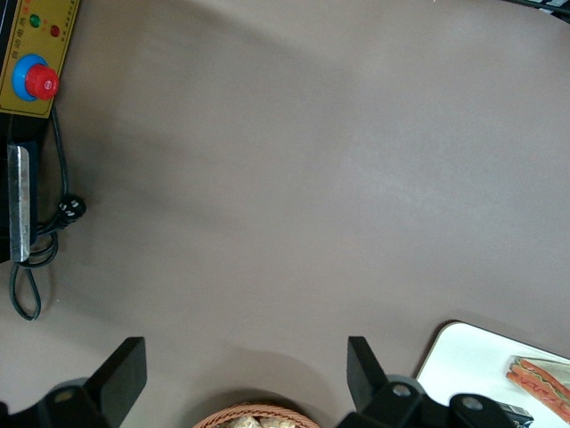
Calculate the distance from the spot at pixel [428, 72] to the sandwich at [540, 379]. Answer in metres. Roughly is fine. Just the number. 0.47
For this image, is the camera closer to the spot at pixel [74, 148] or not, when compared with the spot at pixel [156, 404]? Yes or no? yes
how far away is the sandwich at [540, 379] from the camera in this shot
Answer in metres. Roughly is fine. Just the number. 0.50
How distant is the spot at pixel [225, 170] from the spot at pixel [430, 26], in metres? Roughly is fine. Just the number. 0.34
